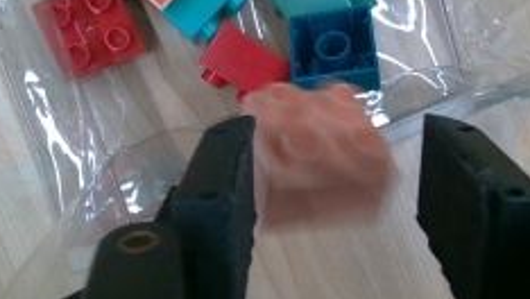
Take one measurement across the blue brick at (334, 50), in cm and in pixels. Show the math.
True size ~ 3.1 cm
Endpoints: (293, 53), (375, 48)
Size in pixels = sqrt((375 - 293)**2 + (53 - 48)**2) = 82 px
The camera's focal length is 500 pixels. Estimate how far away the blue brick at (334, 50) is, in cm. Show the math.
Depth = focal length * true size / size in pixels = 500 * 3.1 / 82 = 18.9 cm
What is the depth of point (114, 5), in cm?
18.9
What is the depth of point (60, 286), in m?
0.211
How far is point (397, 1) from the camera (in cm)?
23.4
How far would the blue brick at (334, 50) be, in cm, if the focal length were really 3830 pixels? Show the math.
Depth = focal length * true size / size in pixels = 3830 * 3.1 / 82 = 144.8 cm
